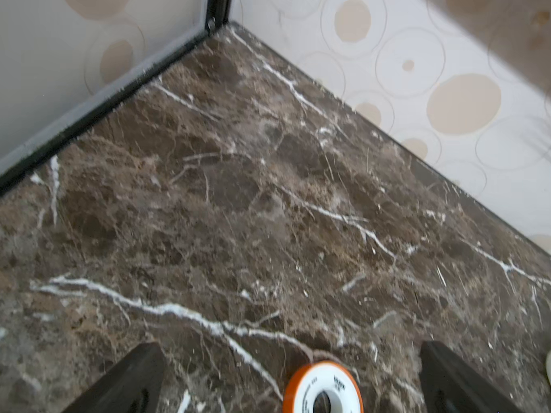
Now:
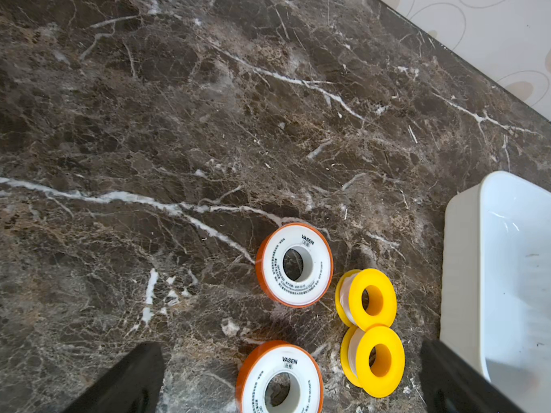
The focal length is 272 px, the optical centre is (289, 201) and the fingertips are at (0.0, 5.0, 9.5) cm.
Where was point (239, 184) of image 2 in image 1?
[278, 310]
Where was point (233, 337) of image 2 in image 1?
out of view
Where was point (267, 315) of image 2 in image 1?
out of view
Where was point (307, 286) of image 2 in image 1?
out of view
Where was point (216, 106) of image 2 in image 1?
[267, 233]
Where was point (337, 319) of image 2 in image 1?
out of view
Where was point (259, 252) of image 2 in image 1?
[290, 388]
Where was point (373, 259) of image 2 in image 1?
[402, 412]
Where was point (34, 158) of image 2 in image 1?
[113, 264]
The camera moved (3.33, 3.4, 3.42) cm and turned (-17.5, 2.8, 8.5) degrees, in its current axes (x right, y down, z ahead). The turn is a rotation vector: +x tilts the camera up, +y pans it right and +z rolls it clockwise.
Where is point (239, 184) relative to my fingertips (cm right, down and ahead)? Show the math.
In image 1: (278, 310)
Lens distortion: small, but non-square pixels can throw off triangulation
Depth by eye: about 27.3 cm
Right of the camera: about -5.0 cm
Down from the camera: about -1.5 cm
Offset = (right, down, depth) - fingertips = (-5.0, -1.5, 27.3) - (0.0, 5.0, 9.5) = (-5.0, -6.5, 17.8) cm
If I closed now, would that point be between the fingertips? no
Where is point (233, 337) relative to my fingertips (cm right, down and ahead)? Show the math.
In image 1: out of view, so can't triangulate
Depth by eye: about 24.0 cm
Right of the camera: about -4.9 cm
Down from the camera: about 11.3 cm
Offset = (right, down, depth) - fingertips = (-4.9, 11.3, 24.0) - (0.0, 5.0, 9.5) = (-4.9, 6.3, 14.5) cm
If I closed now, would that point be between the fingertips? no
